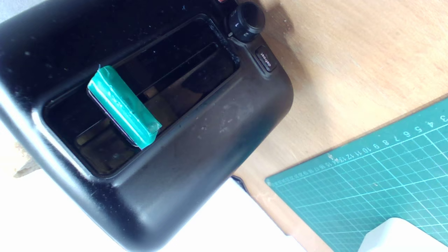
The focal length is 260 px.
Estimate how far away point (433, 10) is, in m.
0.15
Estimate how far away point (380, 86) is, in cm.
19.9
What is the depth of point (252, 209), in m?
0.46
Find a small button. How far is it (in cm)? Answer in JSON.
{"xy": [265, 55], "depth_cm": 22.2}
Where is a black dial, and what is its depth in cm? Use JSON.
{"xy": [246, 19], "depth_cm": 19.7}
